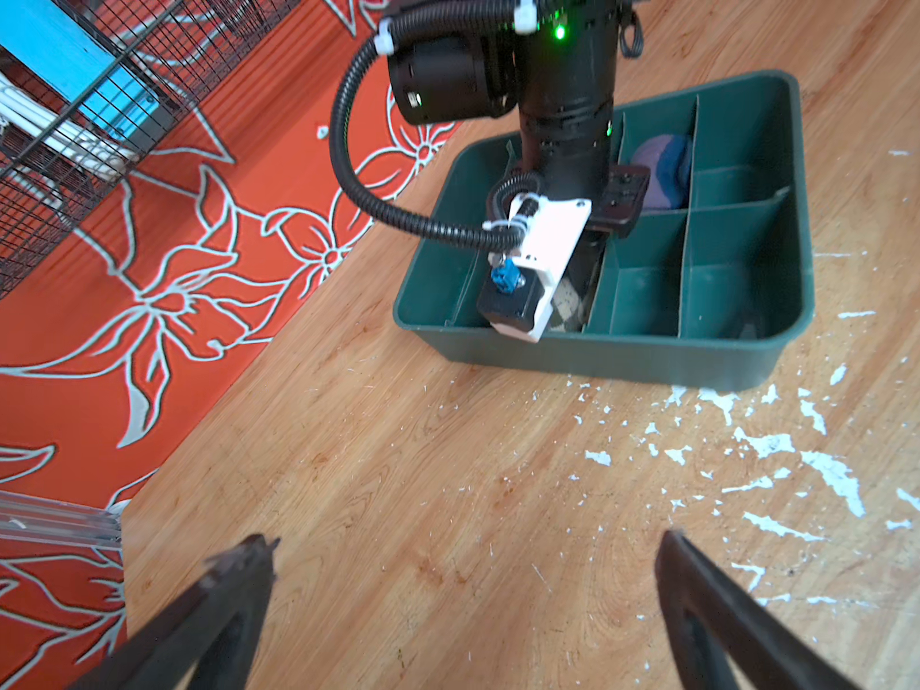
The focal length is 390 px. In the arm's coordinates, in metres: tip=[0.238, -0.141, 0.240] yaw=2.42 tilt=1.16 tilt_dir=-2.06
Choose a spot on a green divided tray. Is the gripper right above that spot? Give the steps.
Green divided tray: at (703, 300)
Going straight down, the gripper lands at: (611, 605)
Error right in the image ≈ 0.122 m
Error up in the image ≈ 0.196 m
Image right, in the arm's axes = (cos(yaw), sin(yaw)) = (cos(2.42), sin(2.42)) = (-0.751, 0.661)
Image up, in the arm's axes = (-sin(yaw), cos(yaw)) = (-0.661, -0.751)
Move = error right × image right + error up × image up = 0.122 × (-0.751, 0.661) + 0.196 × (-0.661, -0.751) = (-0.221, -0.067) m
Target = tip + move = (0.238, -0.141) + (-0.221, -0.067) = (0.017, -0.208) m
Distance to move = √((-0.221)² + (-0.067)²) = 0.231 m
Lined up (within 0.02 m)? 0.231 ≥ 0.02, so no
